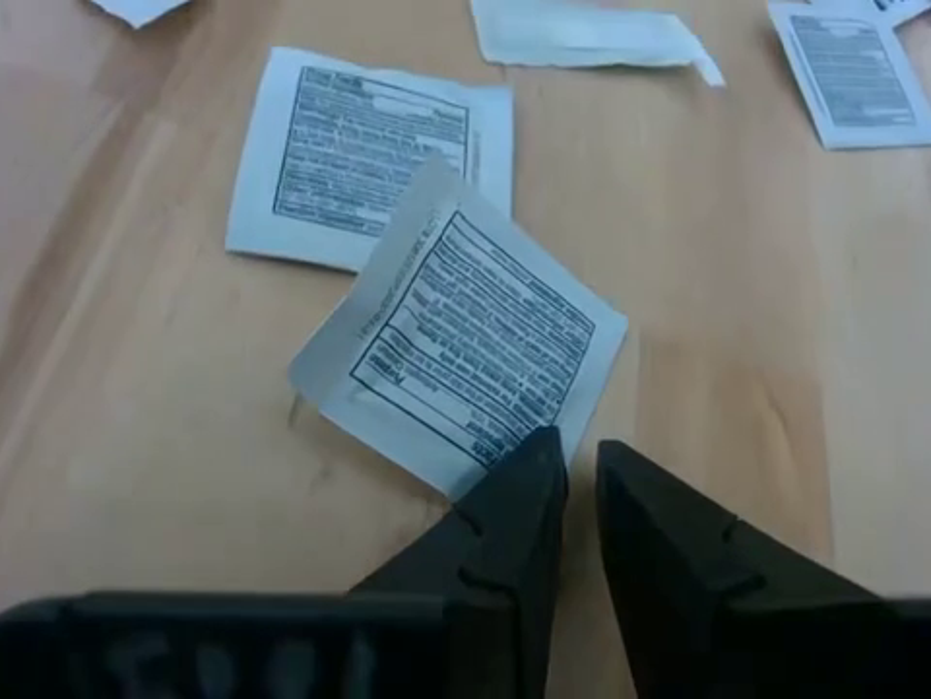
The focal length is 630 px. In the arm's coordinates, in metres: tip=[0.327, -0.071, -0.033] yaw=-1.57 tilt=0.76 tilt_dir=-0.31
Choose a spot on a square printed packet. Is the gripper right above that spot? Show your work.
Square printed packet: pixel (462, 325)
Where the gripper would land: (567, 464)
Offset right in the image ≈ -0.020 m
Offset up in the image ≈ 0.021 m
Image right, in the arm's axes = (cos(yaw), sin(yaw)) = (cos(-1.57), sin(-1.57)) = (0.001, -1.000)
Image up, in the arm's axes = (-sin(yaw), cos(yaw)) = (1.000, 0.001)
Move = offset right * image right + offset up * image up = -0.020 * (0.001, -1.000) + 0.021 * (1.000, 0.001) = (0.021, 0.020) m
Target = tip + move = (0.327, -0.071) + (0.021, 0.020) = (0.348, -0.051) m
Distance to move = sqrt(0.021^2 + 0.020^2) = 0.029 m
Lined up (within 0.02 m)? 0.029 >= 0.02, so no
